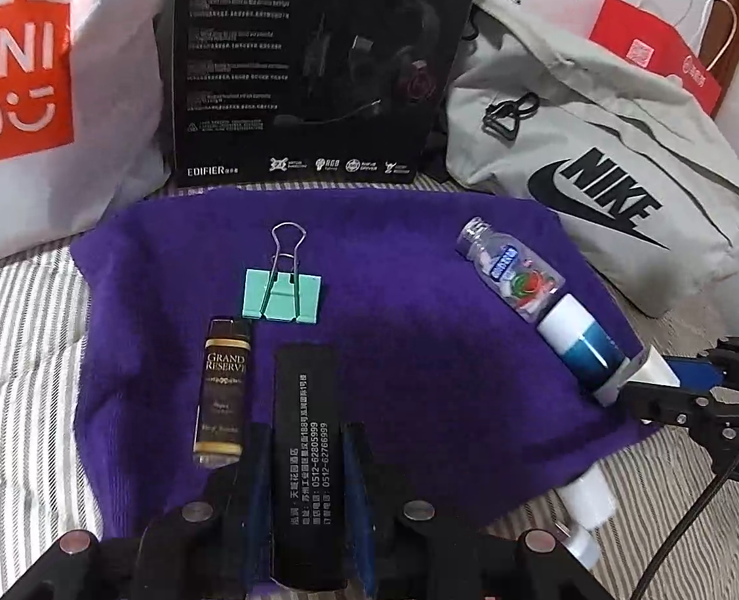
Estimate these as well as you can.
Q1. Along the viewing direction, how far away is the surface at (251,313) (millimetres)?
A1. 213 mm

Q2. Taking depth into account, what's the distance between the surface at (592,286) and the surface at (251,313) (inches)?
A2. 10.1 in

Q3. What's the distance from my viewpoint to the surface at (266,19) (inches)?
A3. 8.3 in

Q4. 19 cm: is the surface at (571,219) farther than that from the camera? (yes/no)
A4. Yes

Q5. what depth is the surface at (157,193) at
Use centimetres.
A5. 27.3 cm

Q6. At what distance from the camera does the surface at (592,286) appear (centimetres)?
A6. 28.9 cm

